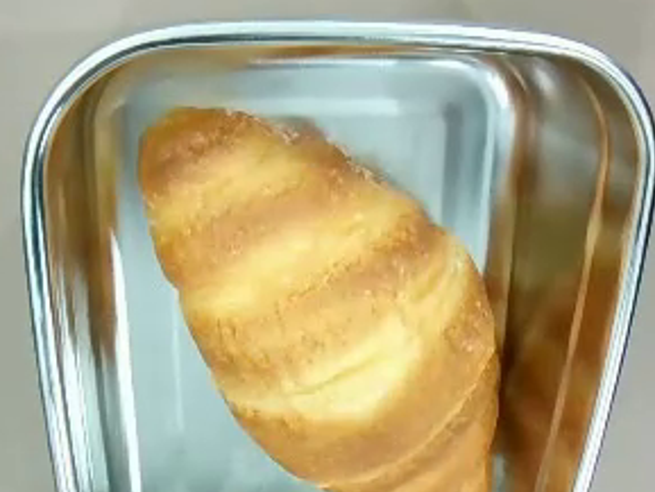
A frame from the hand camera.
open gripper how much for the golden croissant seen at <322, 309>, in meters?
Roughly 0.064 m.
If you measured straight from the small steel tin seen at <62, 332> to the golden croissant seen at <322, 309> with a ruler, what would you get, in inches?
Roughly 2.1 in.
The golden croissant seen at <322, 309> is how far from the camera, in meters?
Roughly 0.173 m.
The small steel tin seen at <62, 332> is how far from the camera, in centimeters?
Roughly 16.6 cm.
